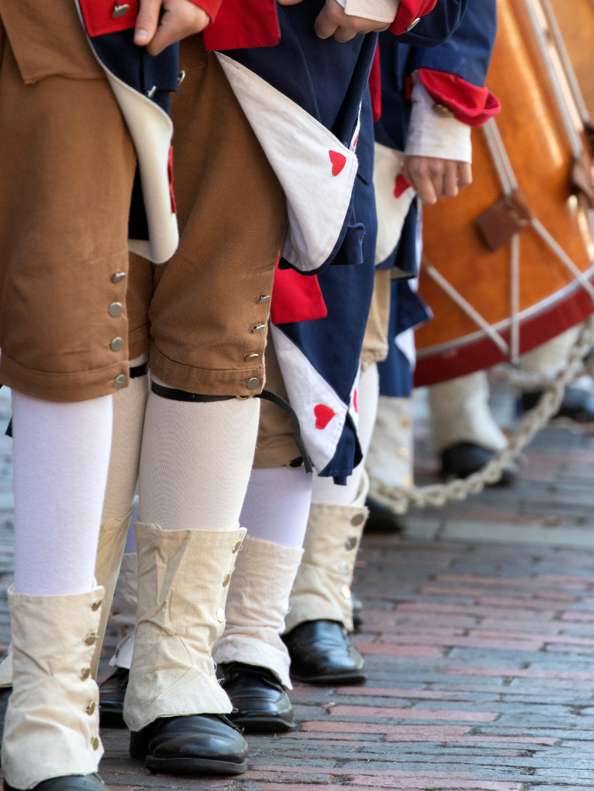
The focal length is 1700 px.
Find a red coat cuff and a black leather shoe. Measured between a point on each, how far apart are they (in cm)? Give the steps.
Red coat cuff: pixel (460, 96), depth ~ 221.2 cm
Black leather shoe: pixel (191, 745), depth ~ 181.4 cm
Difference across the image ~ 83.0 cm
Depth difference = 221.2 - 181.4 = 39.8 cm
Total distance = sqrt(difference across the image**2 + depth difference**2) = sqrt(83.0**2 + 39.8**2) = 92.0 cm
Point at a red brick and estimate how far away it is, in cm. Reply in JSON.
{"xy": [412, 714], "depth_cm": 207.1}
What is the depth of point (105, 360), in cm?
168.6
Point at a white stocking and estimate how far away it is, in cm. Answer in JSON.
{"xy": [59, 491], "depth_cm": 169.4}
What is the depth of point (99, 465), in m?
1.71
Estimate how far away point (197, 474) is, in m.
1.85
